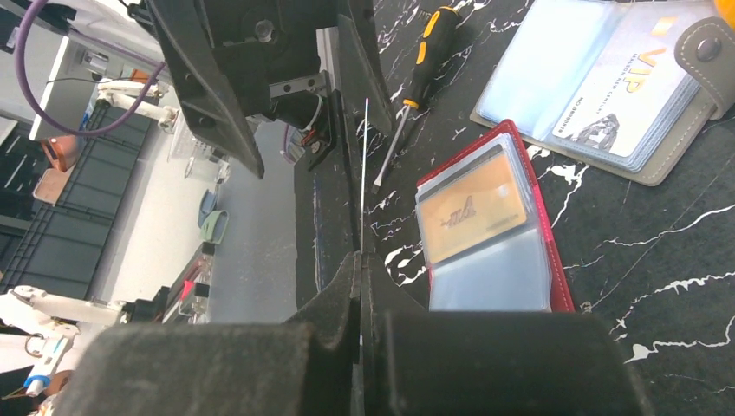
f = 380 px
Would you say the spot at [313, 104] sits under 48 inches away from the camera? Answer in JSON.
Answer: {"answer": true}
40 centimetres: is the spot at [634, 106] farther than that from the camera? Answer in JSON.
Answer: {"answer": false}
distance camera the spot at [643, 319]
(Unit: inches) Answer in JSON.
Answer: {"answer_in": 7.3}
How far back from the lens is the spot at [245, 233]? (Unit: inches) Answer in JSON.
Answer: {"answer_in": 28.9}
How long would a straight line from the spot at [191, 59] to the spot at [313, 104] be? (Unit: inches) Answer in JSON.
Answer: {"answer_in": 14.7}
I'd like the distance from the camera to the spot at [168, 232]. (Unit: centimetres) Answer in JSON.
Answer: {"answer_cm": 232.3}
